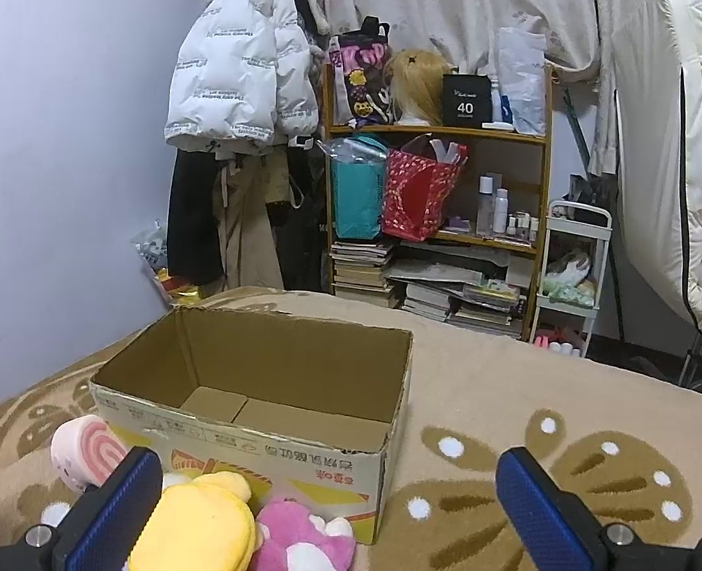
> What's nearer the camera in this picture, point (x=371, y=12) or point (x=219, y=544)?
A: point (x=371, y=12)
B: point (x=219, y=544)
B
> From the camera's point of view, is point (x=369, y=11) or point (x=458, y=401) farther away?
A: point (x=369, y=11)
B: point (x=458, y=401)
A
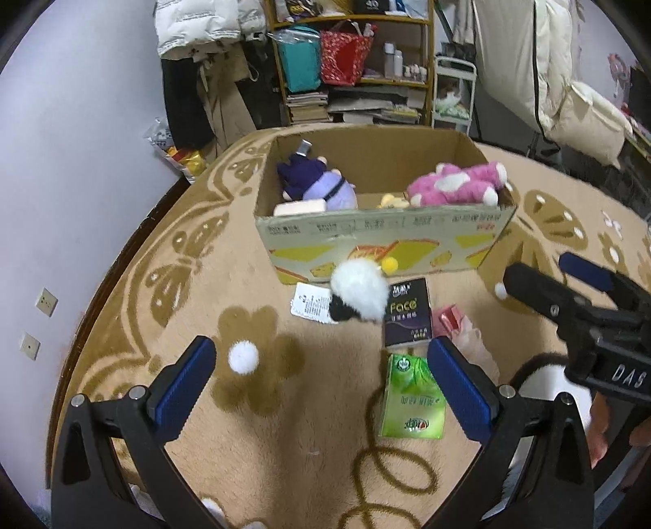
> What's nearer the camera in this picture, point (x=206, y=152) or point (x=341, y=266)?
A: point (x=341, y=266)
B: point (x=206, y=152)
A
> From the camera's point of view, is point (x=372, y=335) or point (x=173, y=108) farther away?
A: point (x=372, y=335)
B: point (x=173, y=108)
B
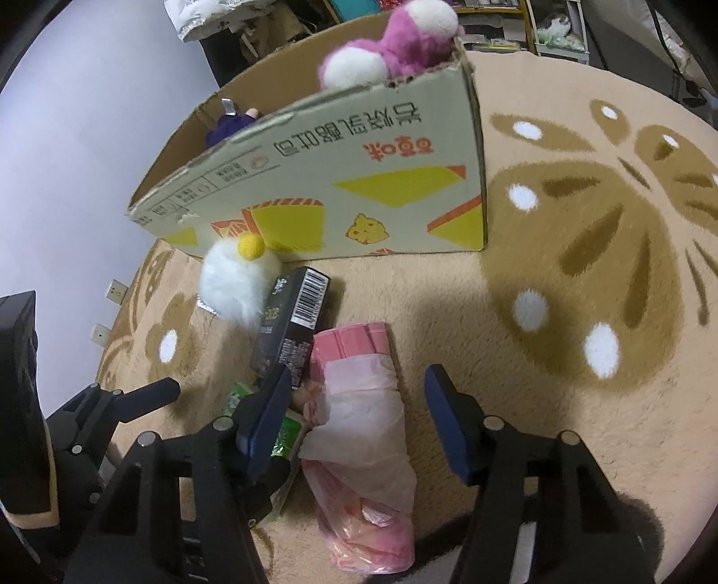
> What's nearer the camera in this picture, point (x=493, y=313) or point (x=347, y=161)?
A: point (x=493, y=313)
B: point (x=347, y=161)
B
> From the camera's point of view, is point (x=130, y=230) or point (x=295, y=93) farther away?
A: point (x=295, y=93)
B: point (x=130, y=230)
B
